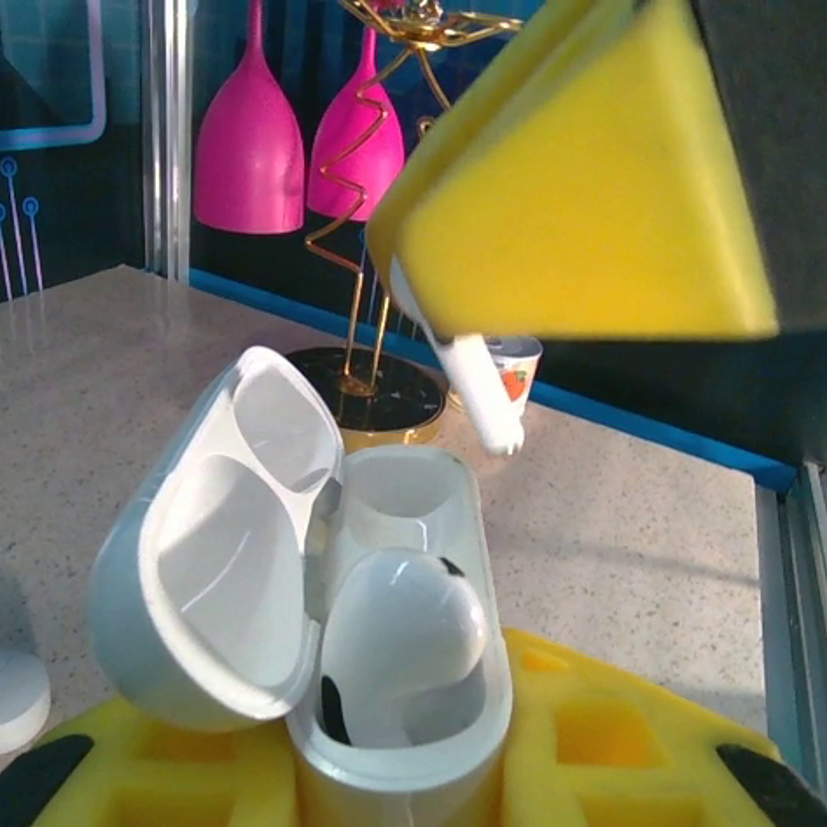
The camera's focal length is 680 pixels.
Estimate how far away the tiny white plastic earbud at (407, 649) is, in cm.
6.4
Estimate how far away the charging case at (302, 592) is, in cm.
6.0
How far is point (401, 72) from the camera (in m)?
0.645
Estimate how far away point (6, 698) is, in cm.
28.3
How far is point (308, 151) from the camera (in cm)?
69.1
